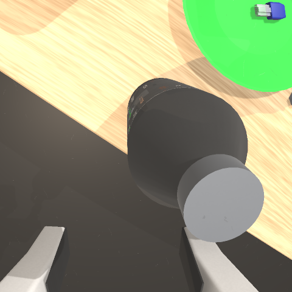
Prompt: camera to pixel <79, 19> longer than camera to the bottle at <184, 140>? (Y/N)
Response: Y

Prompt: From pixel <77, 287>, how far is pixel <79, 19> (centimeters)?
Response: ~122.2 cm

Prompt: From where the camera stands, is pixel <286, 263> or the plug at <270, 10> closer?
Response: The plug at <270, 10>

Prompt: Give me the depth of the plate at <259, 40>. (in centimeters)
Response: ~24.1 cm

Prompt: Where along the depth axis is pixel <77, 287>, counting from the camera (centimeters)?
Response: ~111.1 cm

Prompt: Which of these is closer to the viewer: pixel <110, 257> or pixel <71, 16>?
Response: Pixel <71, 16>

